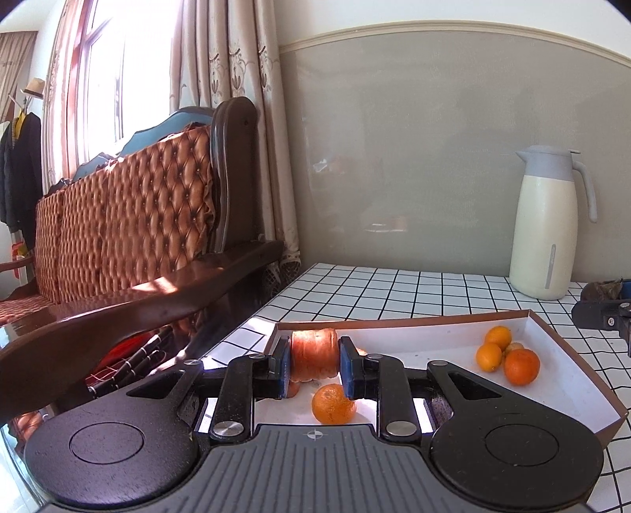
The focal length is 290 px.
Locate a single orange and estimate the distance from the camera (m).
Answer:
[333, 403], 0.234 m

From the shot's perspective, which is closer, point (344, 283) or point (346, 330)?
point (346, 330)

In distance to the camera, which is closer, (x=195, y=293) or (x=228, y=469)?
(x=228, y=469)

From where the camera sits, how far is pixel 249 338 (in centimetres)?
40.0

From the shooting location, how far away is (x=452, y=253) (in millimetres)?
596

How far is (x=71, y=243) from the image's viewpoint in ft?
2.834

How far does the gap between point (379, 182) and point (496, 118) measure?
0.303 meters

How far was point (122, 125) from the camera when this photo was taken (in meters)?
1.048

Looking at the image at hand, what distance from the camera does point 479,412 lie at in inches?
2.40

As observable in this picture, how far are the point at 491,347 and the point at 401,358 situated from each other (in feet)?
0.353

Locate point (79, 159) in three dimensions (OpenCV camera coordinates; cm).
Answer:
(-146.8, -70.5, 128.8)

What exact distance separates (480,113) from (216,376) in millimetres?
649

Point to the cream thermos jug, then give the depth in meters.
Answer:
[546, 225], 0.382 meters

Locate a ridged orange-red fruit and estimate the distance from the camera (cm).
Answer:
(313, 355), 13.7 cm

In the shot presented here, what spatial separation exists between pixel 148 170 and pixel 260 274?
15.59 inches

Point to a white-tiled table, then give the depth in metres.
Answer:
(394, 292), 0.513 metres

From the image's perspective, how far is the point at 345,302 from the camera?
0.494 m

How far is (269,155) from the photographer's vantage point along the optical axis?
644 millimetres

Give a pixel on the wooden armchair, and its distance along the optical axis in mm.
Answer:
[157, 221], 612 mm

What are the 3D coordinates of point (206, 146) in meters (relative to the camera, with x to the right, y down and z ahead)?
(-0.230, -0.268, 0.554)

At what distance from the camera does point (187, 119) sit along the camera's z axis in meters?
0.617

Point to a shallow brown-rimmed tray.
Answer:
[568, 379]

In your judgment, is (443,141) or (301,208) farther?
(301,208)
